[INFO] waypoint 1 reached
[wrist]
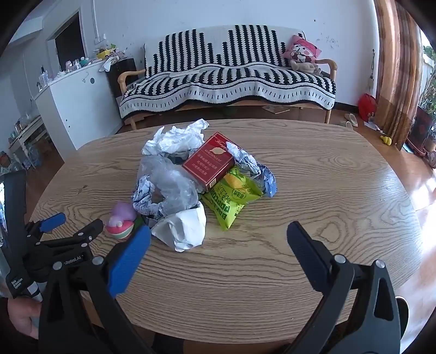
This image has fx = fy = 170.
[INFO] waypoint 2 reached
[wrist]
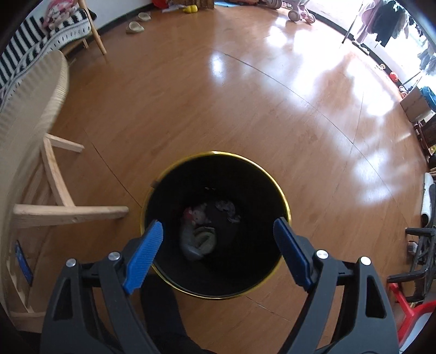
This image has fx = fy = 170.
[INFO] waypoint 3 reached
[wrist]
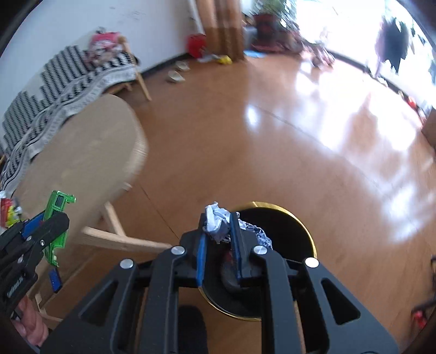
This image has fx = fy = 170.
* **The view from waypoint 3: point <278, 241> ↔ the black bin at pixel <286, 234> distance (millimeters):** 36
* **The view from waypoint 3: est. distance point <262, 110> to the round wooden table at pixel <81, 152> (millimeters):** 946
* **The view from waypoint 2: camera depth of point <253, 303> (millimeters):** 422
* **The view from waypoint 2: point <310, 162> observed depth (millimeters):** 567
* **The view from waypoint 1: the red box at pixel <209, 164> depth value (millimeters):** 256
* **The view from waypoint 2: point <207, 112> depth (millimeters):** 604
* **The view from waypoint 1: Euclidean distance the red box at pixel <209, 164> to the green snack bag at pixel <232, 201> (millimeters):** 68
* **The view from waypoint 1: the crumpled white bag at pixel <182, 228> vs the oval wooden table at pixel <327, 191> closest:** crumpled white bag
